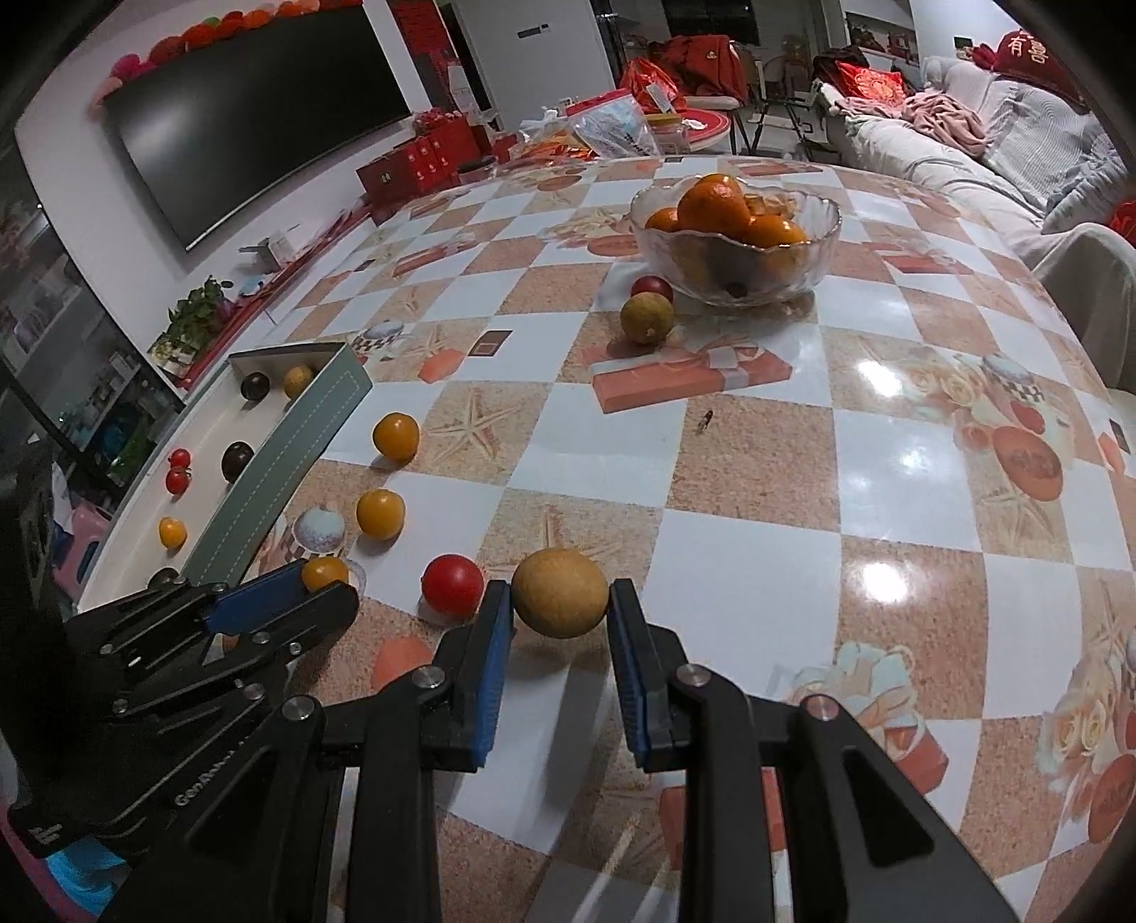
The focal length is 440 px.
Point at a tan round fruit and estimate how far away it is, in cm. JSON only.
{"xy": [558, 584], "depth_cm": 10.9}
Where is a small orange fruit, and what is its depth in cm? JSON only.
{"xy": [711, 206], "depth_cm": 18.1}
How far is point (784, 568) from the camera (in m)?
0.130
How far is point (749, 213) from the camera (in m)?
0.181
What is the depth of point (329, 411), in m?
0.231
